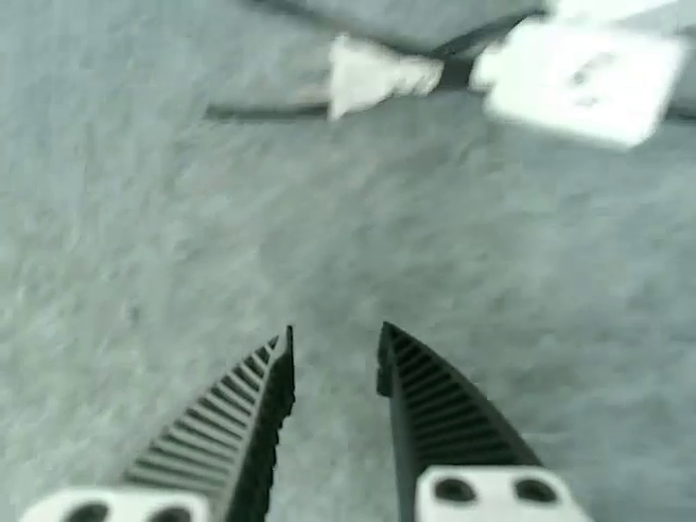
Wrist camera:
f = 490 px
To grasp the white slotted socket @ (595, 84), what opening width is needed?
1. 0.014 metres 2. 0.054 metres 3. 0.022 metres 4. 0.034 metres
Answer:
4. 0.034 metres
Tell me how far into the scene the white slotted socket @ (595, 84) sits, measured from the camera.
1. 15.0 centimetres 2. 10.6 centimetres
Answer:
1. 15.0 centimetres
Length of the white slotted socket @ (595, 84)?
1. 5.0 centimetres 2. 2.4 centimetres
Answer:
1. 5.0 centimetres
